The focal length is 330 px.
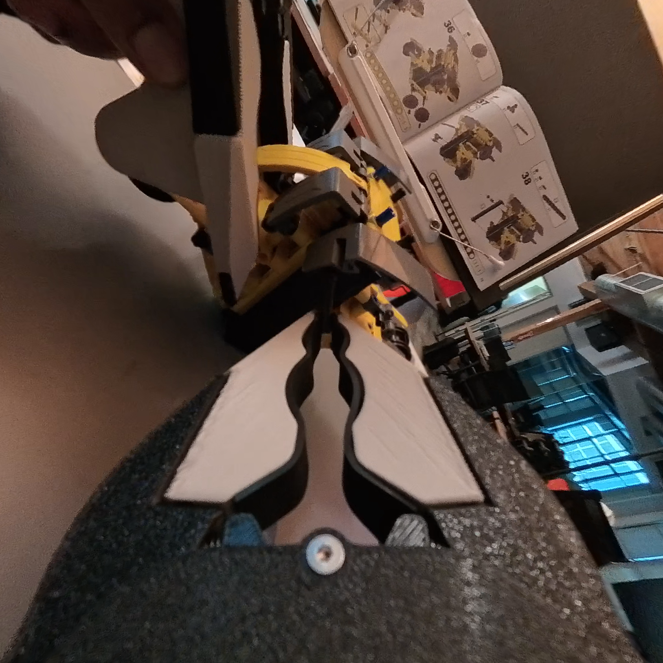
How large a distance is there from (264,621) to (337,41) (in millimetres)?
464

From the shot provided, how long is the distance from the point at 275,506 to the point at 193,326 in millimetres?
148

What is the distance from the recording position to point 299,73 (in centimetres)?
176.9

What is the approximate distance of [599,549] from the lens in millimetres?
1540

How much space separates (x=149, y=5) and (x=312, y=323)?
111 mm

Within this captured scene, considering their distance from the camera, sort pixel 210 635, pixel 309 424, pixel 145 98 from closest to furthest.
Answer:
pixel 210 635 → pixel 145 98 → pixel 309 424

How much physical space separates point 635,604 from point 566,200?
6.747 metres

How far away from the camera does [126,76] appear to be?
24.3 cm

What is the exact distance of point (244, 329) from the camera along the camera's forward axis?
0.187 metres

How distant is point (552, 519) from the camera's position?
0.059 metres

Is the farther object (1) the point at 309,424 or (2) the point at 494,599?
(1) the point at 309,424

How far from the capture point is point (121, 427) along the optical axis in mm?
134

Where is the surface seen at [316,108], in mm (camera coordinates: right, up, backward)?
(-91, 1309, -2013)

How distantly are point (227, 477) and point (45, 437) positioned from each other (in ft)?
0.295

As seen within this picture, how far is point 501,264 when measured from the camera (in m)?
0.372

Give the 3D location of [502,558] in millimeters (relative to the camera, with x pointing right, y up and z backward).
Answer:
(29, -38, -53)

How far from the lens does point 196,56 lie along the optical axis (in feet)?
0.327

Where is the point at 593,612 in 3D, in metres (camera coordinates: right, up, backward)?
(0.039, -0.042, -0.047)

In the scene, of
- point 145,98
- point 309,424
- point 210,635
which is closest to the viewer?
point 210,635

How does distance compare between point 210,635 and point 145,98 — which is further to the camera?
point 145,98

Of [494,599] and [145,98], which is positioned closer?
[494,599]

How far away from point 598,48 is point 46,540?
0.580m

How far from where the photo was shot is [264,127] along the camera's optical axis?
0.175 m
